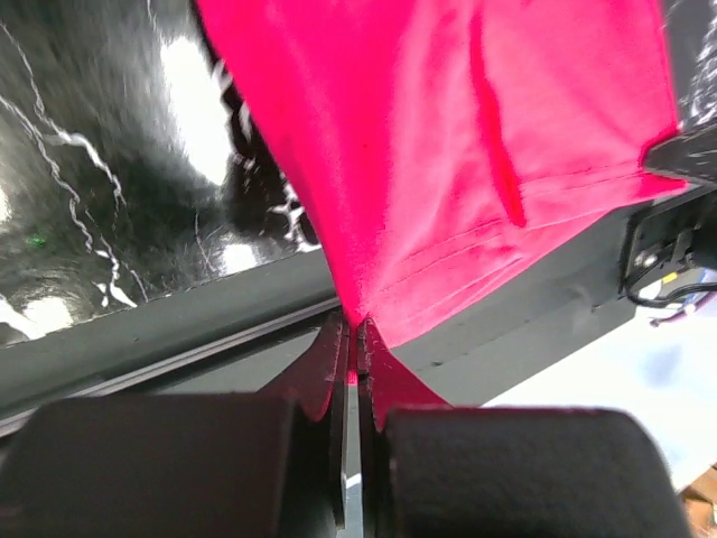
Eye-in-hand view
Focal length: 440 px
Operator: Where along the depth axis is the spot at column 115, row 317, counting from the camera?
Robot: 177 mm
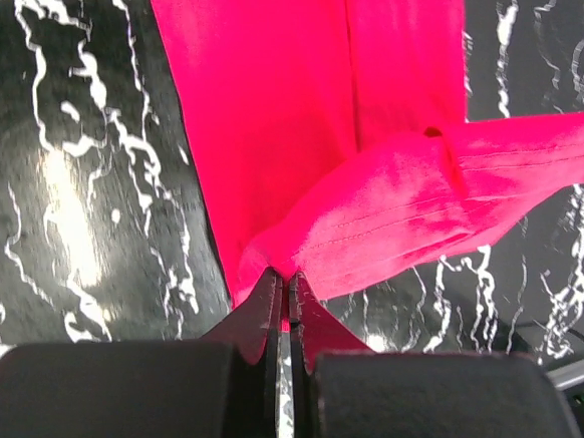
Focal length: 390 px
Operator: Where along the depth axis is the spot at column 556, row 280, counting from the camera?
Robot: 410 mm
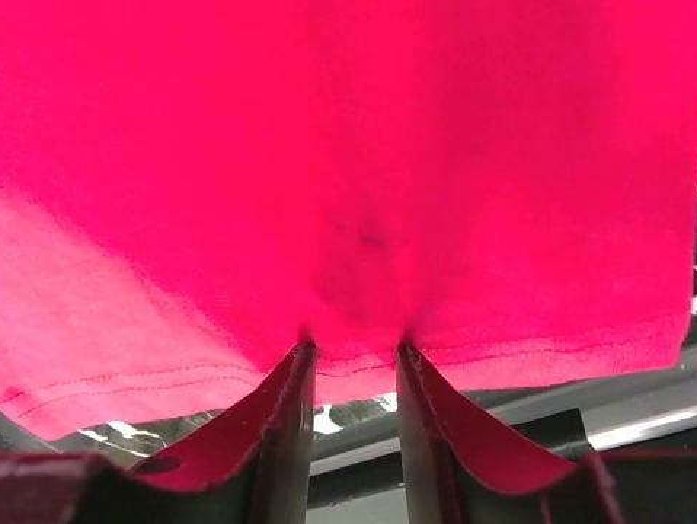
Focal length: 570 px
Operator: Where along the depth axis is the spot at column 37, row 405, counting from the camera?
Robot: 173 mm
